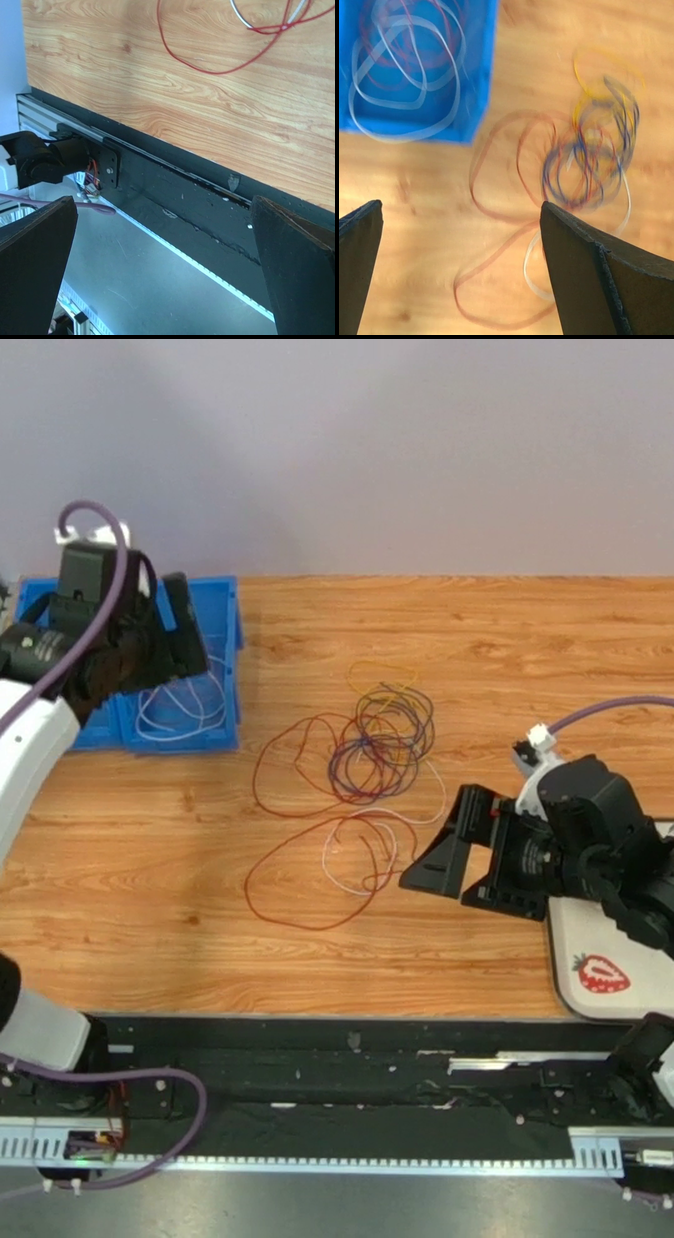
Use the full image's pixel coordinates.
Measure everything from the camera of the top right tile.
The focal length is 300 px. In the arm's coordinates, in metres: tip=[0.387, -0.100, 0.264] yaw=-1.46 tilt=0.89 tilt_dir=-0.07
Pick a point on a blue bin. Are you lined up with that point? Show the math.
Blue bin: pixel (480, 84)
Going straight down, the gripper lands at: (419, 182)
Error right in the picture ≈ 0.048 m
Error up in the picture ≈ 0.101 m
Picture right, in the arm's axes = (cos(yaw), sin(yaw)) = (cos(-1.46), sin(-1.46)) = (0.111, -0.994)
Picture up, in the arm's axes = (-sin(yaw), cos(yaw)) = (0.994, 0.111)
Move = error right × picture right + error up × picture up = 0.048 × (0.111, -0.994) + 0.101 × (0.994, 0.111) = (0.106, -0.037) m
Goal = tip + move = (0.387, -0.100) + (0.106, -0.037) = (0.493, -0.137) m
Length of the move = √(0.106² + (-0.037)²) = 0.112 m
Lined up (within 0.02 m)? 0.112 ≥ 0.02, so no
